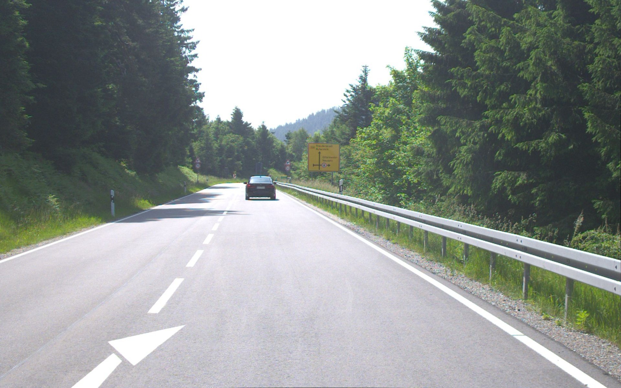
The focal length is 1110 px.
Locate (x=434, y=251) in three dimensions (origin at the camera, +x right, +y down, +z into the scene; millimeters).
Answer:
(2414, 1161, 21265)

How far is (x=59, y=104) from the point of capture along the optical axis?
5319cm

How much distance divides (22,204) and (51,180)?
10.9 meters

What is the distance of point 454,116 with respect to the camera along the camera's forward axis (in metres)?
44.3

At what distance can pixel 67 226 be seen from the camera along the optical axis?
31.9 metres

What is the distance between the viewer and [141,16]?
250 feet

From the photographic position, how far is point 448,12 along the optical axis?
45.5 meters

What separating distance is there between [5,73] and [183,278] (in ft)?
99.6

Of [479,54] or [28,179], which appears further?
[479,54]

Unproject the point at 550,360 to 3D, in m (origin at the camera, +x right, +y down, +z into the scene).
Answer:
(2.01, 1.41, 9.23)

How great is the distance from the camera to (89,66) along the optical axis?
183 feet

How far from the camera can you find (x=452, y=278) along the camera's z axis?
16.7 m

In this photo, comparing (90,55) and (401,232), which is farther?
(90,55)

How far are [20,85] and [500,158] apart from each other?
19.2m

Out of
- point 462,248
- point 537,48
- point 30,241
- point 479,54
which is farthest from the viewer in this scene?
point 479,54

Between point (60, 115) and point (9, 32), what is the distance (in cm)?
1256

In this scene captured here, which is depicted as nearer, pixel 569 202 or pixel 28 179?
pixel 569 202

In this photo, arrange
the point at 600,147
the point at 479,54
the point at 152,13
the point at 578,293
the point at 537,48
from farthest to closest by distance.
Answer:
1. the point at 152,13
2. the point at 479,54
3. the point at 537,48
4. the point at 600,147
5. the point at 578,293

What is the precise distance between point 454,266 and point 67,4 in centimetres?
4023

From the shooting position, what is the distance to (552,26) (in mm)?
38403

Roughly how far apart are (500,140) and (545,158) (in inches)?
95.2

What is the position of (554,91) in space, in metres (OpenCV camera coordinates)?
(7.90, -3.13, 35.59)

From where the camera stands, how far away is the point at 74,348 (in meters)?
9.77
